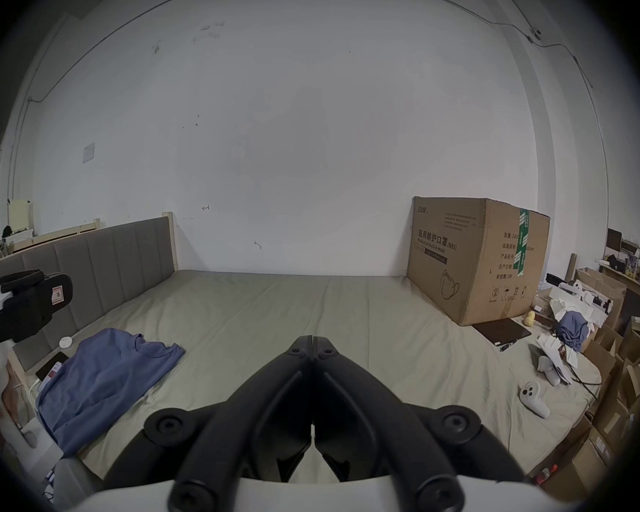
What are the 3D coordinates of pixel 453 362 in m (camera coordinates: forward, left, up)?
(0.490, -0.400, -0.318)

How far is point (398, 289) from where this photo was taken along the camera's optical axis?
105.2 cm

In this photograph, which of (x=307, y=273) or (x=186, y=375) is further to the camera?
(x=307, y=273)

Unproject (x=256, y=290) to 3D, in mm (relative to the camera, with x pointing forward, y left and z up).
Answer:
(959, 306, -168)

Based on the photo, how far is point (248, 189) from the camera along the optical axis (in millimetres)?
1109

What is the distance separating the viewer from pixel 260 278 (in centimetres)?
112.8

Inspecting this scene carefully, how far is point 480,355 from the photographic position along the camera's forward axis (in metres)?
0.500

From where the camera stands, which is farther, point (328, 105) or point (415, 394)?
point (328, 105)

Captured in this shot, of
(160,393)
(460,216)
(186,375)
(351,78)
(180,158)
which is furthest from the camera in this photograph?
(180,158)

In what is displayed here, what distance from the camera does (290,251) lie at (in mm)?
1208

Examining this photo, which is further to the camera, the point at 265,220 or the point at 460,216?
the point at 265,220

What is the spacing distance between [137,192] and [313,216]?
1264 millimetres

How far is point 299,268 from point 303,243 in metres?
0.151

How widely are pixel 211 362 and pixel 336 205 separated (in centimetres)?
97.5

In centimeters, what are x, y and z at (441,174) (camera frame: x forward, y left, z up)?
(111.3, -77.6, 50.7)

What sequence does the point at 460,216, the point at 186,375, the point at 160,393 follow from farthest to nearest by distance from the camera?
the point at 460,216 > the point at 186,375 > the point at 160,393

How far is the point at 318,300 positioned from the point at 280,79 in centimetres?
127.2

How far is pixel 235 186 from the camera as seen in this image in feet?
3.608

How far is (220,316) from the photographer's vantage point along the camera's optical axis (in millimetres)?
707

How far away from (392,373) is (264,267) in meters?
0.943

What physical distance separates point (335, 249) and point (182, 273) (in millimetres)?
963

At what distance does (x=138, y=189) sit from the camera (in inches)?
40.88

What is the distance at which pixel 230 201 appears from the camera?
112.1 centimetres
